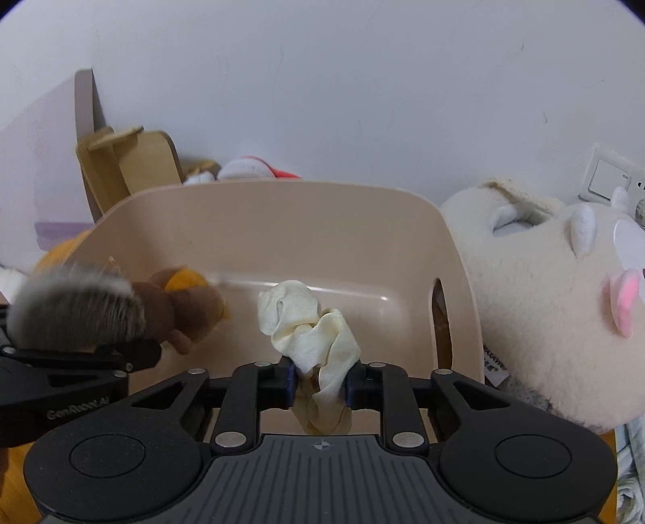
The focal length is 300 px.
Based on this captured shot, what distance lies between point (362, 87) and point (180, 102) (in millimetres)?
263

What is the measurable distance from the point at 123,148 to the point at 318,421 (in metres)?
0.497

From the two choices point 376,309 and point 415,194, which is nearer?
point 415,194

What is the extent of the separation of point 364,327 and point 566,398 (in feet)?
0.603

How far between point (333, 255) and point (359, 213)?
0.165ft

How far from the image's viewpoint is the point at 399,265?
10.11 inches

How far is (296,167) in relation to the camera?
0.394m

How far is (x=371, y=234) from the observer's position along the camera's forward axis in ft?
0.823

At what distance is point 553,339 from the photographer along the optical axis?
0.145m

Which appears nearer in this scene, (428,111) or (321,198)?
(321,198)

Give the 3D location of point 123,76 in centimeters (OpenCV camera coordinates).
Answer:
(-32.2, -33.2, 31.9)

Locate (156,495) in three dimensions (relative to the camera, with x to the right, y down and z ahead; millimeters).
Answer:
(-29, 37, 36)

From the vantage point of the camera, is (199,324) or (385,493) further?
(199,324)

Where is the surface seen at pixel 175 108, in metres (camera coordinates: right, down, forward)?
(-0.221, -0.261, 0.357)

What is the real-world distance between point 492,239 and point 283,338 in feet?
0.609

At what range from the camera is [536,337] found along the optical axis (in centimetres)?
15.5

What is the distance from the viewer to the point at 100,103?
35.6 cm

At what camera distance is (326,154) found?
0.372m

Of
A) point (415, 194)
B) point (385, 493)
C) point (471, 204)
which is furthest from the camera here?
point (471, 204)

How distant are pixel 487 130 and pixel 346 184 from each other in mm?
218

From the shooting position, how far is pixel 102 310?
5.34 inches

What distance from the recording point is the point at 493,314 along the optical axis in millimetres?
185

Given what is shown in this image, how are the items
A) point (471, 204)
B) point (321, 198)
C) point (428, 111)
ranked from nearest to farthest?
point (321, 198), point (471, 204), point (428, 111)
